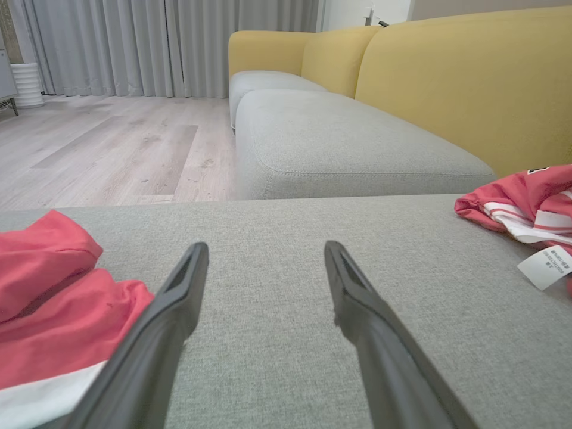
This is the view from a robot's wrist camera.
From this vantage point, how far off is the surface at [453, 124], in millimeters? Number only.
863
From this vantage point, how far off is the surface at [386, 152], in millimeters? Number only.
640
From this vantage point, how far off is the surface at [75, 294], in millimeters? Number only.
143
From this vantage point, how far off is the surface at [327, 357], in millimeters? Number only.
167
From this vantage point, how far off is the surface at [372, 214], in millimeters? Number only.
335
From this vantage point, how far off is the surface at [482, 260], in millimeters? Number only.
264
